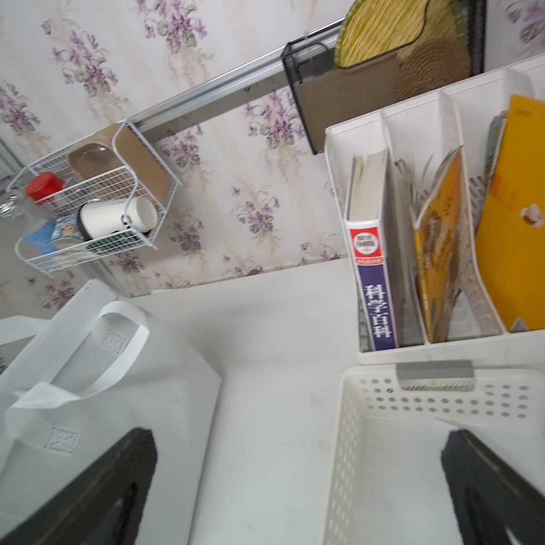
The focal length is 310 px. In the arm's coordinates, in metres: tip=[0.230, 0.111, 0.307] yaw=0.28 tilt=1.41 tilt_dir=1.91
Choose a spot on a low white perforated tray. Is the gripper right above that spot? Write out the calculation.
Low white perforated tray: pixel (341, 450)
Spot straight below the gripper: below the picture
Offset right in the picture ≈ -0.036 m
Offset up in the picture ≈ 0.110 m
Picture right, in the arm's axes = (cos(yaw), sin(yaw)) = (cos(0.28), sin(0.28)) = (0.961, 0.276)
Picture up, in the arm's axes = (-sin(yaw), cos(yaw)) = (-0.276, 0.961)
Move = offset right × picture right + offset up × picture up = -0.036 × (0.961, 0.276) + 0.110 × (-0.276, 0.961) = (-0.065, 0.096) m
Target = tip + move = (0.230, 0.111) + (-0.065, 0.096) = (0.165, 0.207) m
Length of the move = √((-0.065)² + 0.096²) = 0.116 m
Lined up (within 0.02 m)? 0.116 ≥ 0.02, so no
